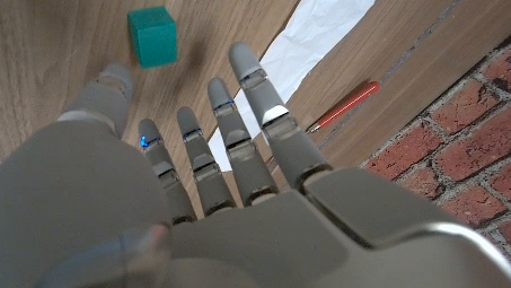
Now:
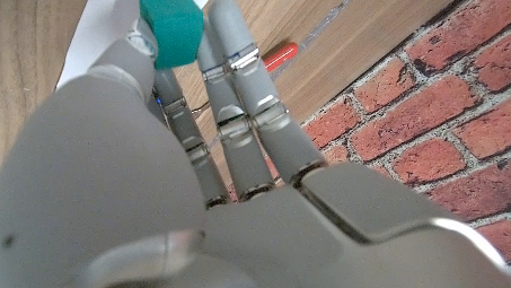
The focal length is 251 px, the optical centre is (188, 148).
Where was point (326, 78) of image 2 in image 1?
[401, 106]
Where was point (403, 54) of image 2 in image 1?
[479, 76]
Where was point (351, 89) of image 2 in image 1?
[427, 113]
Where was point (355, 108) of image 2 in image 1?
[435, 131]
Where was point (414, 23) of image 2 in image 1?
[486, 47]
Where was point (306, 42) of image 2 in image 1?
[383, 79]
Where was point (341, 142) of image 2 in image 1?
[425, 165]
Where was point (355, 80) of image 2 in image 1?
[430, 104]
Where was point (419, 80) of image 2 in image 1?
[502, 98]
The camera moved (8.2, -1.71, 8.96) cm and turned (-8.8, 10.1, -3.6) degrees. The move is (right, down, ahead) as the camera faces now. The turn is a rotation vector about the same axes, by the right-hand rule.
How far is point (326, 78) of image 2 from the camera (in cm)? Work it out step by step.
In image 1: (401, 106)
Lens distortion: small, but non-square pixels can throw off triangulation
Depth: about 42.9 cm
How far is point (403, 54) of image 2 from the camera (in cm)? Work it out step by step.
In image 1: (479, 76)
Lens distortion: small, but non-square pixels can throw off triangulation
Depth: about 44.1 cm
